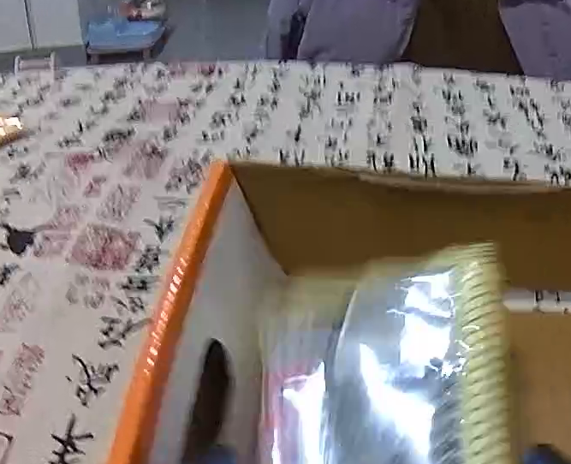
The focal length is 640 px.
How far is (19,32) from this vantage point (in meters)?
2.52

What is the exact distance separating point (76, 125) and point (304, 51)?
2.179 feet

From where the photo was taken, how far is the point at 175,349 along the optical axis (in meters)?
0.19

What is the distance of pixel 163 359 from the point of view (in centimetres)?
18.4

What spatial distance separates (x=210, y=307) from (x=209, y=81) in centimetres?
33.7

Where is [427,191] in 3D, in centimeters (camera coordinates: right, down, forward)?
(6.0, -1.8, 27.0)

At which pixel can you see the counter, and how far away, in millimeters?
(45,241), 349 millimeters

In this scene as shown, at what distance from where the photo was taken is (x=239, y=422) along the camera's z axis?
0.22 meters

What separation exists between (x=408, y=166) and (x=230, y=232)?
7.25 inches

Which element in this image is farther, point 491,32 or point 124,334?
point 491,32

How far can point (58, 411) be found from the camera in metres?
0.25

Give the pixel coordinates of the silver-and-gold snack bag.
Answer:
(388, 441)

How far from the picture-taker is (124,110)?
483 millimetres

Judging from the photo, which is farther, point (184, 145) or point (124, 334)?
point (184, 145)

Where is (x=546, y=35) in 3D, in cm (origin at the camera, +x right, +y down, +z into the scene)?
(42.1, -33.7, 97.0)

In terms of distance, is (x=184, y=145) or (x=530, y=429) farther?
(x=184, y=145)

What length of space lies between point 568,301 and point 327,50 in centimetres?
83.7

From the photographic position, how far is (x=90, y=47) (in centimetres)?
254.7

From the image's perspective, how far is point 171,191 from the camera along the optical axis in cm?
38.6
